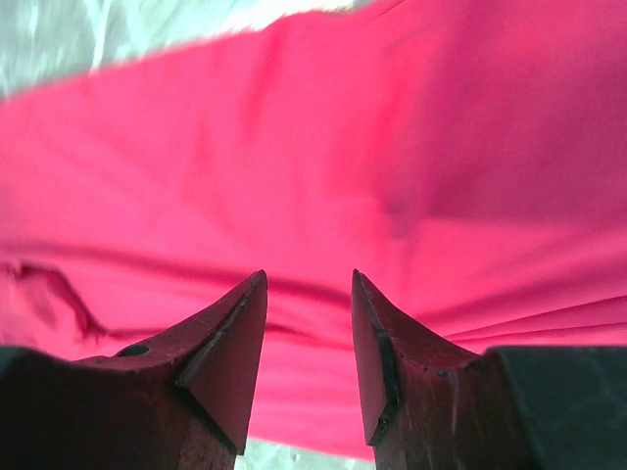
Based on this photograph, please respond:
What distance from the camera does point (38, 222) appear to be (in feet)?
0.866

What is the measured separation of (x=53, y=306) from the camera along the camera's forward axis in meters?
0.294

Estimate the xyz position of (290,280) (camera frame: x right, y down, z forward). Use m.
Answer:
(-0.017, 0.026, 0.212)

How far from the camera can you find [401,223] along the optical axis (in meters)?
0.173

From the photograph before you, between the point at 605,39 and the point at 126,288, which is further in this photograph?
the point at 126,288

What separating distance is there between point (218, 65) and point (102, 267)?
175mm

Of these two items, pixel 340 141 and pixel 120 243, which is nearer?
pixel 340 141

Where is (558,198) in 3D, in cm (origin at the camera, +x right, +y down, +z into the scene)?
(9.0, -1.3, 14.5)

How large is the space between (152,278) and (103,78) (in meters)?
0.123

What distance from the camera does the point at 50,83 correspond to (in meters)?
0.196

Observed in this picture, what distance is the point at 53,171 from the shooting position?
23.1cm

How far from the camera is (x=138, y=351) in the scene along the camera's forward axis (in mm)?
75

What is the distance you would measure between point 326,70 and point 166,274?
0.539 ft

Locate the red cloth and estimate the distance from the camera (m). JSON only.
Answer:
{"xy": [391, 128], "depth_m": 0.152}

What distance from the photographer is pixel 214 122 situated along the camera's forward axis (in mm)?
177

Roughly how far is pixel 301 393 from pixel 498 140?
208mm

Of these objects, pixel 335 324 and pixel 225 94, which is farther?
pixel 335 324

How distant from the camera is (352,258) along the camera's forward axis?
0.191 m
